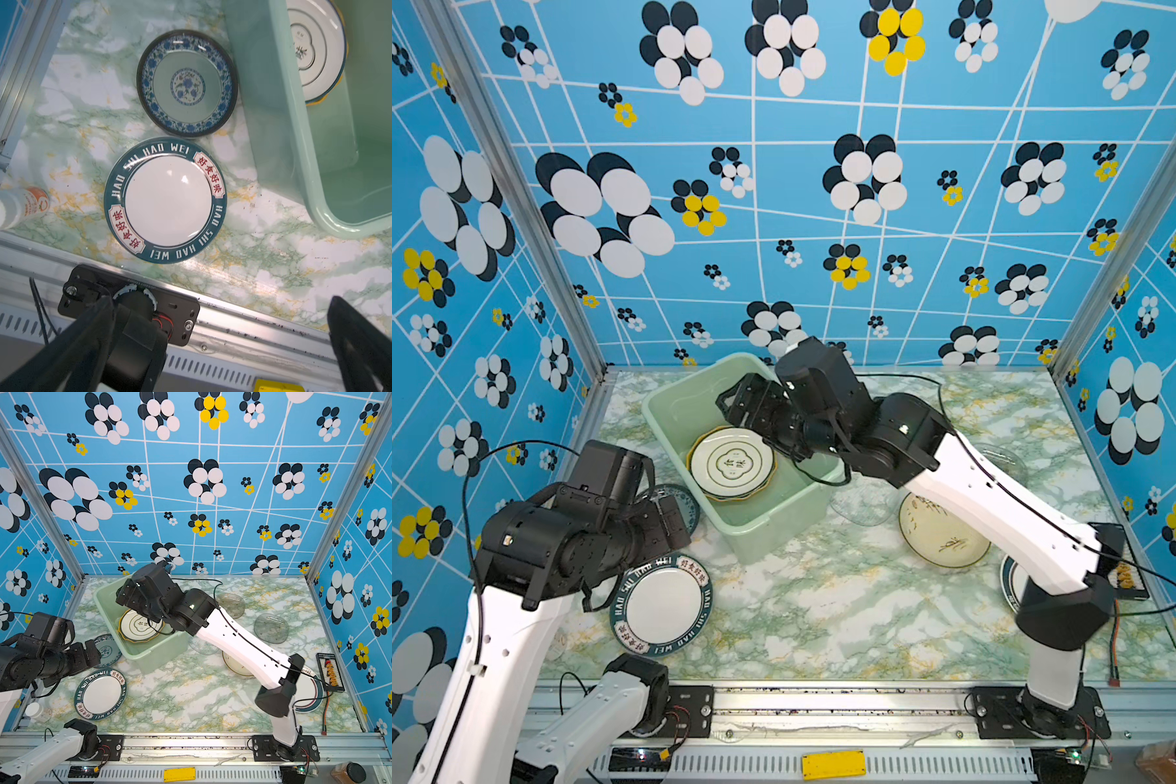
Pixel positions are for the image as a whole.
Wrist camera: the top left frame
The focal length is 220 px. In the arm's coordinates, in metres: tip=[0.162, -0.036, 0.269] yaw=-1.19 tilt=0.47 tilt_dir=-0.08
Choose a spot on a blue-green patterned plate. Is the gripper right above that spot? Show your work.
Blue-green patterned plate: pixel (186, 83)
Spot straight below the gripper: (180, 208)
Error right in the picture ≈ 0.012 m
Error up in the picture ≈ 0.186 m
Picture right, in the arm's axes = (cos(yaw), sin(yaw)) = (cos(-1.19), sin(-1.19)) = (0.372, -0.928)
Picture up, in the arm's axes = (-sin(yaw), cos(yaw)) = (0.928, 0.372)
Move = error right × picture right + error up × picture up = 0.012 × (0.372, -0.928) + 0.186 × (0.928, 0.372) = (0.177, 0.058) m
New position = tip + move = (0.162, -0.036) + (0.177, 0.058) = (0.339, 0.022) m
Length of the move = √(0.177² + 0.058²) = 0.186 m
Lined up (within 0.02 m)? 0.186 ≥ 0.02, so no
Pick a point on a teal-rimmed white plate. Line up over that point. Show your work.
Teal-rimmed white plate: pixel (165, 200)
Spot straight below the gripper: (180, 208)
Error right in the picture ≈ -0.024 m
Error up in the picture ≈ 0.013 m
Picture right, in the arm's axes = (cos(yaw), sin(yaw)) = (cos(-1.19), sin(-1.19)) = (0.372, -0.928)
Picture up, in the arm's axes = (-sin(yaw), cos(yaw)) = (0.928, 0.372)
Move = error right × picture right + error up × picture up = -0.024 × (0.372, -0.928) + 0.013 × (0.928, 0.372) = (0.003, 0.027) m
New position = tip + move = (0.162, -0.036) + (0.003, 0.027) = (0.165, -0.009) m
Length of the move = √(0.003² + 0.027²) = 0.027 m
Lined up before the move (within 0.02 m)? 0.027 ≥ 0.02, so no
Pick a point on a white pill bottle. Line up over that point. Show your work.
White pill bottle: pixel (1, 210)
Spot straight below the gripper: (180, 208)
Error right in the picture ≈ -0.199 m
Error up in the picture ≈ 0.017 m
Picture right, in the arm's axes = (cos(yaw), sin(yaw)) = (cos(-1.19), sin(-1.19)) = (0.372, -0.928)
Picture up, in the arm's axes = (-sin(yaw), cos(yaw)) = (0.928, 0.372)
Move = error right × picture right + error up × picture up = -0.199 × (0.372, -0.928) + 0.017 × (0.928, 0.372) = (-0.058, 0.191) m
New position = tip + move = (0.162, -0.036) + (-0.058, 0.191) = (0.104, 0.155) m
Length of the move = √((-0.058)² + 0.191²) = 0.200 m
Lined up before the move (within 0.02 m)? 0.200 ≥ 0.02, so no
